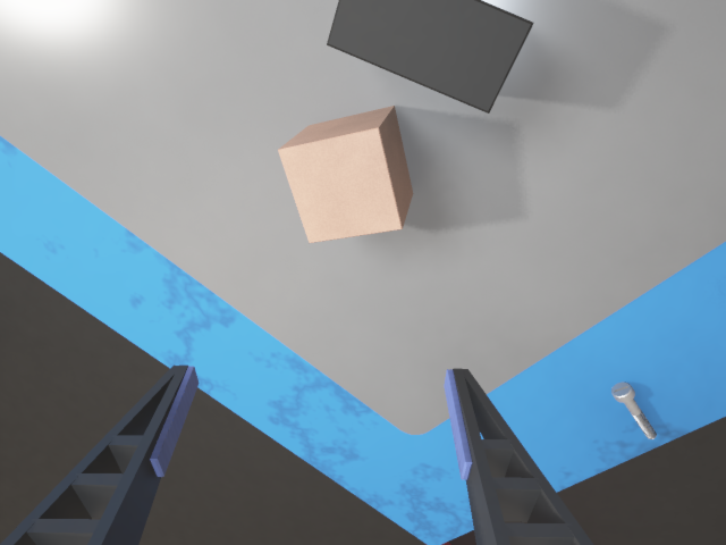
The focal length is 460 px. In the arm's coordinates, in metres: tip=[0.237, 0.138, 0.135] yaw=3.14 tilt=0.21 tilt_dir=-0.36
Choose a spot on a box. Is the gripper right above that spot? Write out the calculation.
Box: at (435, 43)
Going straight down, the gripper lands at: (392, 197)
Gap right in the image ≈ 0.018 m
Gap up in the image ≈ 0.076 m
Image right, in the arm's axes = (cos(yaw), sin(yaw)) = (cos(3.14), sin(3.14)) = (-1.000, 0.002)
Image up, in the arm's axes = (-sin(yaw), cos(yaw)) = (-0.002, -1.000)
Move = gap right × image right + gap up × image up = 0.018 × (-1.000, 0.002) + 0.076 × (-0.002, -1.000) = (-0.018, -0.076) m
Goal = tip + move = (0.237, 0.138) + (-0.018, -0.076) = (0.219, 0.062) m
Length of the move = √((-0.018)² + (-0.076)²) = 0.078 m
Lined up (within 0.02 m)? 0.078 ≥ 0.02, so no
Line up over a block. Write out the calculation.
Block: at (349, 176)
Going straight down, the gripper lands at: (392, 197)
Gap right in the image ≈ -0.012 m
Gap up in the image ≈ 0.026 m
Image right, in the arm's axes = (cos(yaw), sin(yaw)) = (cos(3.14), sin(3.14)) = (-1.000, 0.002)
Image up, in the arm's axes = (-sin(yaw), cos(yaw)) = (-0.002, -1.000)
Move = gap right × image right + gap up × image up = -0.012 × (-1.000, 0.002) + 0.026 × (-0.002, -1.000) = (0.012, -0.026) m
Goal = tip + move = (0.237, 0.138) + (0.012, -0.026) = (0.249, 0.112) m
Length of the move = √(0.012² + (-0.026)²) = 0.029 m
Lined up to begin with (within 0.02 m)? 0.029 ≥ 0.02, so no
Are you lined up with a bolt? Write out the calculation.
Bolt: at (633, 408)
Going straight down, the gripper lands at: (392, 197)
Gap right in the image ≈ 0.147 m
Gap up in the image ≈ -0.113 m
Image right, in the arm's axes = (cos(yaw), sin(yaw)) = (cos(3.14), sin(3.14)) = (-1.000, 0.002)
Image up, in the arm's axes = (-sin(yaw), cos(yaw)) = (-0.002, -1.000)
Move = gap right × image right + gap up × image up = 0.147 × (-1.000, 0.002) + (-0.113) × (-0.002, -1.000) = (-0.147, 0.113) m
Goal = tip + move = (0.237, 0.138) + (-0.147, 0.113) = (0.090, 0.251) m
Length of the move = √((-0.147)² + 0.113²) = 0.185 m
Lined up (within 0.02 m)? 0.185 ≥ 0.02, so no
